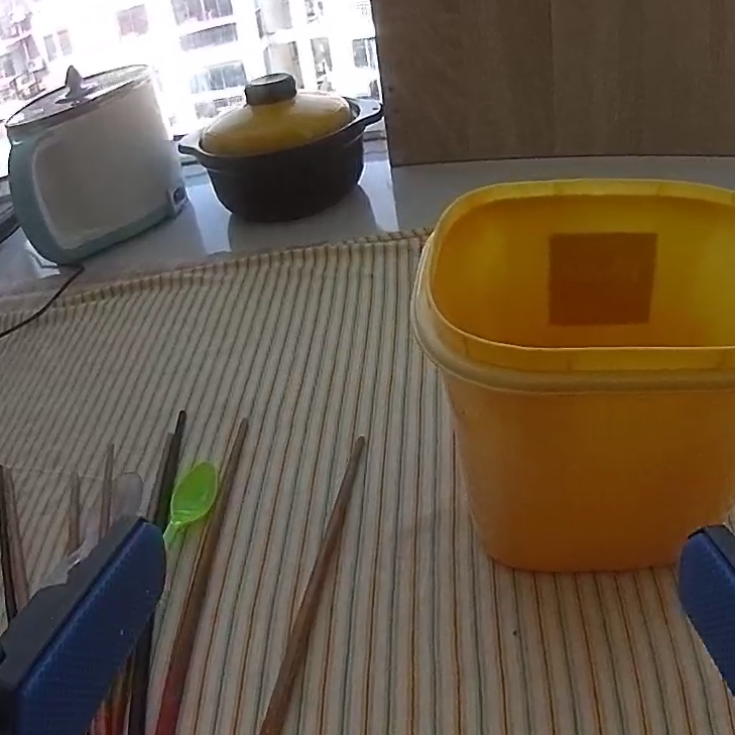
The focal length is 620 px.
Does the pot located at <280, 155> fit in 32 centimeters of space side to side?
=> yes
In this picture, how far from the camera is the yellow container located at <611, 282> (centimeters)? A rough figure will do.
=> 28 centimeters
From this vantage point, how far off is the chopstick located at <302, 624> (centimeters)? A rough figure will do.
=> 25 centimeters
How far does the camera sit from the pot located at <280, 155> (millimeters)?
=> 505 millimeters
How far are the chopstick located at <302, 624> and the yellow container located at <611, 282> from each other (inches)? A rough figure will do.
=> 8 inches
